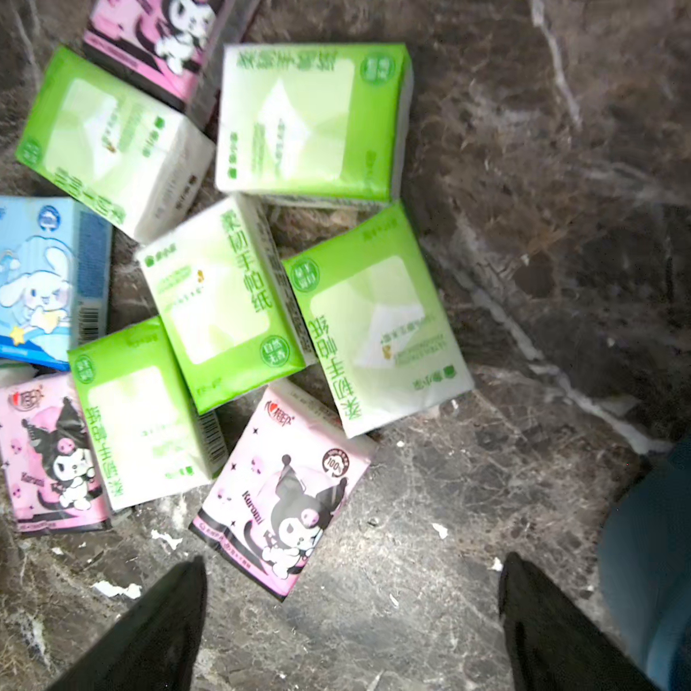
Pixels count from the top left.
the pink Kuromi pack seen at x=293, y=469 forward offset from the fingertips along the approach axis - 0.06 meters
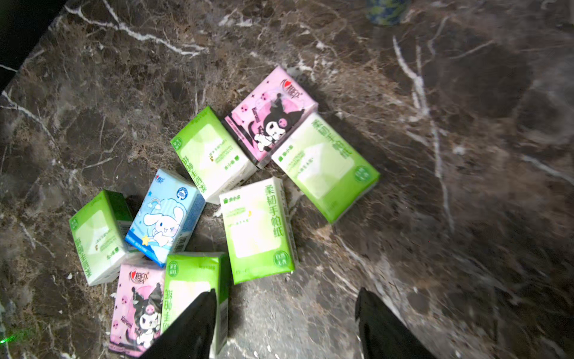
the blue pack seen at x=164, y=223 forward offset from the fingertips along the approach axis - 0.09 meters
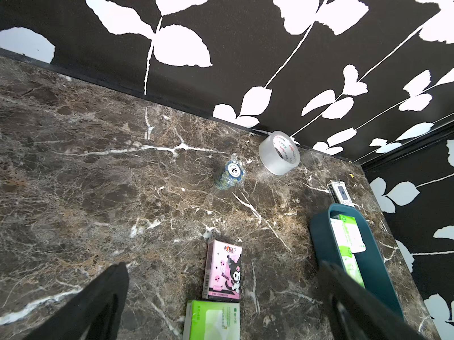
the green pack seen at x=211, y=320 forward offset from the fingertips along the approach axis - 0.07 meters
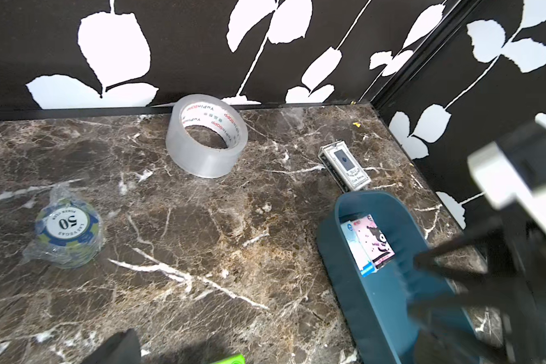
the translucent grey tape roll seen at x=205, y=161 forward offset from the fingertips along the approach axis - 0.26 meters
